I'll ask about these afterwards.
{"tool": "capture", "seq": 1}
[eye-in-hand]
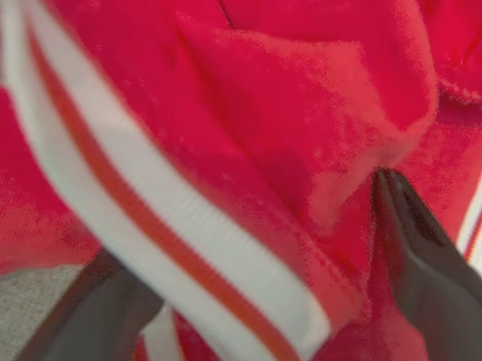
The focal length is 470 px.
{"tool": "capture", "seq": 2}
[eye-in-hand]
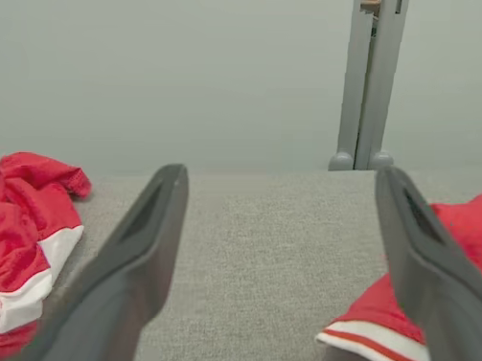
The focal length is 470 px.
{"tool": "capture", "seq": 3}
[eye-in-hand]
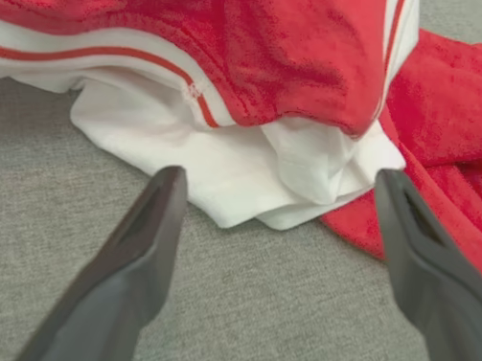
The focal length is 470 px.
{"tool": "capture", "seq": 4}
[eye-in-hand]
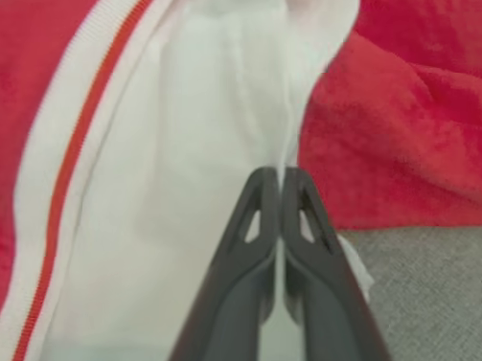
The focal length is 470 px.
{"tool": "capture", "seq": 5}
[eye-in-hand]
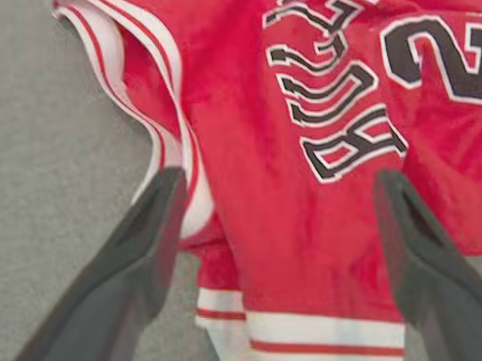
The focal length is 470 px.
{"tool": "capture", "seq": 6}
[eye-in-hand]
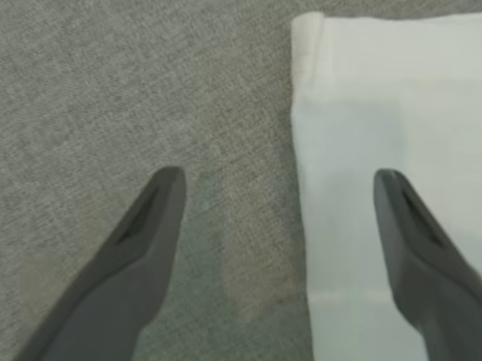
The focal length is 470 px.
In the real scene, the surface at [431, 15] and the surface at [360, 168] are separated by 2.0 in, point to point.
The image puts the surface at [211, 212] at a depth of 5.4 in.
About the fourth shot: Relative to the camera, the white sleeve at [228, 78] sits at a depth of 4.2 in.
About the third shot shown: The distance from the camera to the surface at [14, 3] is 4.9 in.
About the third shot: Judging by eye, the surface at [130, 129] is 7.2 in from the camera.
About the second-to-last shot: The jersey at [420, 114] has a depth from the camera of 9.9 in.
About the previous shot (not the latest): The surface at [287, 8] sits 10.3 in from the camera.
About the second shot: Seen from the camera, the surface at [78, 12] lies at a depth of 25.4 in.
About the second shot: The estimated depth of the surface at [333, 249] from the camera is 13.5 in.
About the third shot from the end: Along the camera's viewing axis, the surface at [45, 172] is 5.2 in out.
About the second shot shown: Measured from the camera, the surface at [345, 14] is 26.0 in away.
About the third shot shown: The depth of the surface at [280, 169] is 6.8 in.
